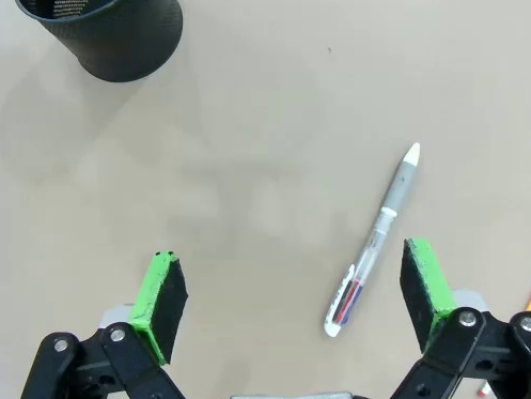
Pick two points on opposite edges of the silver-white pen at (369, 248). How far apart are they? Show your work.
Real span ≈ 14.5 cm
Edge pixels: (328, 336), (418, 143)
Span in the image = √((418 - 328)² + (336 - 143)²) = 213 px
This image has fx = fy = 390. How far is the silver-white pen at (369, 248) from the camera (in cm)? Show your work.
Depth = focal length × real span / span in the image = 390 × 14.5 / 213 = 26.5 cm
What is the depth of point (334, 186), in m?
0.255
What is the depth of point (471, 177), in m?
0.270
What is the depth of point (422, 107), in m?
0.269
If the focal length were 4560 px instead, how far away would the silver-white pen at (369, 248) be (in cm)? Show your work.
Depth = focal length × real span / span in the image = 4560 × 14.5 / 213 = 310.4 cm
